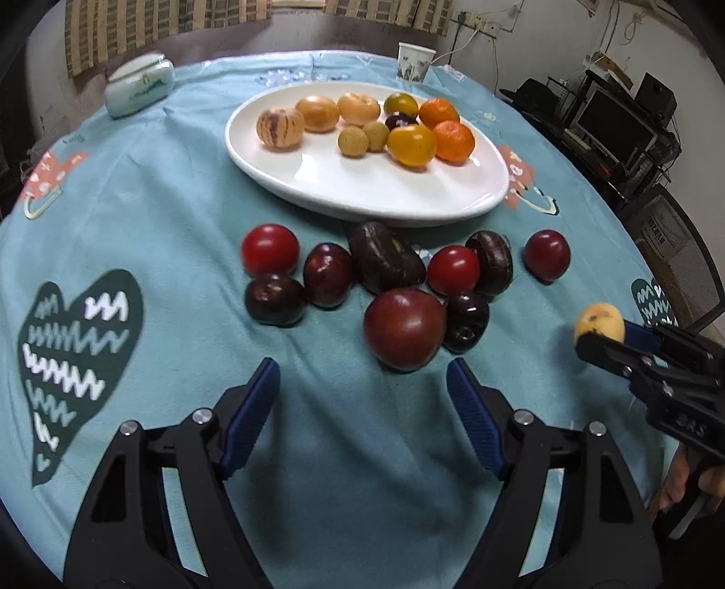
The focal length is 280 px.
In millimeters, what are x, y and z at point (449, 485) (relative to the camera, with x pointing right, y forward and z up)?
(41, 104, -94)

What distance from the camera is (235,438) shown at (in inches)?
2.64

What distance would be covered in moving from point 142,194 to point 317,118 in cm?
17.2

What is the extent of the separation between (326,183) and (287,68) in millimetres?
404

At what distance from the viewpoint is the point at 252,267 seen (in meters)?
0.138

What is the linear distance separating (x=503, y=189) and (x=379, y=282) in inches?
5.39

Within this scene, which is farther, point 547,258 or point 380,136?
point 380,136

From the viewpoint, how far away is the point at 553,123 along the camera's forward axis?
0.812 meters

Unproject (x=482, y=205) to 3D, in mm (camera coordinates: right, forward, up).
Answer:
(82, 171, 56)

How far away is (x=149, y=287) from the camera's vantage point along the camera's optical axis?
134mm

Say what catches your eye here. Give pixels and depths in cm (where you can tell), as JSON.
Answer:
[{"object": "big dark red fruit", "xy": [404, 329], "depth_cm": 11.2}, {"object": "paper cup", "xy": [415, 61], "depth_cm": 37.9}, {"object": "lidded ceramic jar", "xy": [139, 84]}, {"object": "white oval plate", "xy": [363, 190], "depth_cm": 19.9}]

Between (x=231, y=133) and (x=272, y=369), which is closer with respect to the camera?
(x=272, y=369)

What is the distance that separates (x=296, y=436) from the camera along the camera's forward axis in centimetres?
10.9

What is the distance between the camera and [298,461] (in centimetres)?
10.3

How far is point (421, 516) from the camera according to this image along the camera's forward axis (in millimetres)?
94

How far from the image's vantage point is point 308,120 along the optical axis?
223 millimetres

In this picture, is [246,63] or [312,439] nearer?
[312,439]

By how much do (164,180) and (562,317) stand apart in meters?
0.347
